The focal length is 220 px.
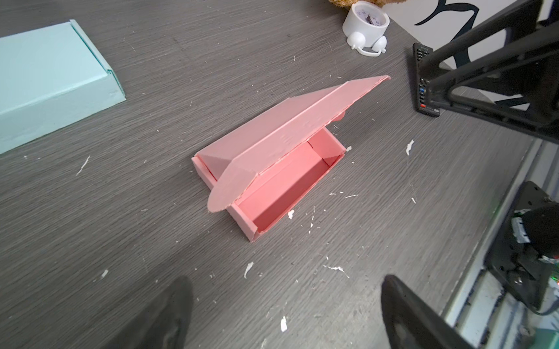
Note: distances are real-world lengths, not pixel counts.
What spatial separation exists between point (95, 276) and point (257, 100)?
27.1 centimetres

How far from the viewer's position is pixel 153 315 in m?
0.074

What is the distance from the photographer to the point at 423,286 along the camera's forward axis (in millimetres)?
271

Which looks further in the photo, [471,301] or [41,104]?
[471,301]

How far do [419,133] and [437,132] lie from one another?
0.040 metres

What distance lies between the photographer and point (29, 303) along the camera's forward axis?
20.1 cm

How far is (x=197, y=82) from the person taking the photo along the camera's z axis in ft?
1.087

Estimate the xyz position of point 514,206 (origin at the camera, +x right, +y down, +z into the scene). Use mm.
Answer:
(367, 46, 340)

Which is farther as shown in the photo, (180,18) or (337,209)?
(180,18)

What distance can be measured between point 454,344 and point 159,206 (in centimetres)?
26.3

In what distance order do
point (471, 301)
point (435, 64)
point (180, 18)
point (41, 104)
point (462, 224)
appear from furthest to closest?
point (180, 18)
point (462, 224)
point (471, 301)
point (41, 104)
point (435, 64)

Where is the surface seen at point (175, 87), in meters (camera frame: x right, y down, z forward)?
(-0.151, -0.120, 0.321)

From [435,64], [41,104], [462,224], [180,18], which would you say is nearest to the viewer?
[435,64]

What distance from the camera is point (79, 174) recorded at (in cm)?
24.9

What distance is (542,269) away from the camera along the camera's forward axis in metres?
0.296

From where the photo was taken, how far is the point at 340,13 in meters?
0.493

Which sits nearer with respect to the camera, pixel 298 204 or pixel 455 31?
pixel 298 204

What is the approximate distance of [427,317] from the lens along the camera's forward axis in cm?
7.0

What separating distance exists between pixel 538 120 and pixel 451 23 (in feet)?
1.745

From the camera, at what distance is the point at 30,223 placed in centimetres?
22.3

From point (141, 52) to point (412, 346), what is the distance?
42.9 centimetres

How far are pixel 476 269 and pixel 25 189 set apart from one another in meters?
0.532

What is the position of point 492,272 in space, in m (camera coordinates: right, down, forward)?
(0.280, 0.121, 0.292)
